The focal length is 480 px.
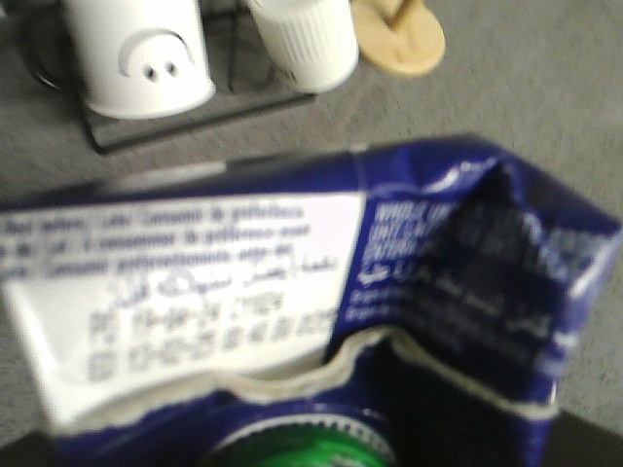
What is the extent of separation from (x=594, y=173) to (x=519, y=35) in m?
0.208

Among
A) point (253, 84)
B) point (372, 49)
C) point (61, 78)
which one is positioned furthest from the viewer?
point (372, 49)

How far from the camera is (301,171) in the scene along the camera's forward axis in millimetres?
62

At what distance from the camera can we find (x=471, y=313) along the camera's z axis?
0.225ft

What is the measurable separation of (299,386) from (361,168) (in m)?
0.032

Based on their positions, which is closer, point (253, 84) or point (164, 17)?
point (164, 17)

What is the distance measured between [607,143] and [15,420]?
65.7 centimetres

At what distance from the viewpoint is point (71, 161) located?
41.6 cm

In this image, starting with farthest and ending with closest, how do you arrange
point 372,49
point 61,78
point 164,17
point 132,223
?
point 372,49, point 61,78, point 164,17, point 132,223

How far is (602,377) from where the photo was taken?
45.7cm

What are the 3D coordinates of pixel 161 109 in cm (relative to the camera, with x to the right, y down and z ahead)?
(-10.8, -7.3, 34.2)

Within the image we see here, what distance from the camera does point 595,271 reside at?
61 mm

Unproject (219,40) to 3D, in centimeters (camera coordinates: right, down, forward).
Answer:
(-9.7, -18.1, 50.6)

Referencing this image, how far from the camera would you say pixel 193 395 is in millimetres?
63

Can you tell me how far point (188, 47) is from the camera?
1.124 feet

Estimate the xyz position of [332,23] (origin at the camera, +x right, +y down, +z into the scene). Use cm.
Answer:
(1.6, -14.9, 37.9)

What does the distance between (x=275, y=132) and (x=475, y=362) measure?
17.04 inches

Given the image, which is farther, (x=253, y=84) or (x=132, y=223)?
(x=253, y=84)

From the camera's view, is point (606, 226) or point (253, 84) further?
point (253, 84)

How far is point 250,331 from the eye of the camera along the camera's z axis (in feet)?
0.213

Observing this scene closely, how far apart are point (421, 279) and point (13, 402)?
365mm

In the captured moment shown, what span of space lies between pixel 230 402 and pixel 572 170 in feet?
1.911

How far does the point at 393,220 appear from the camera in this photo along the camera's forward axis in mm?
67
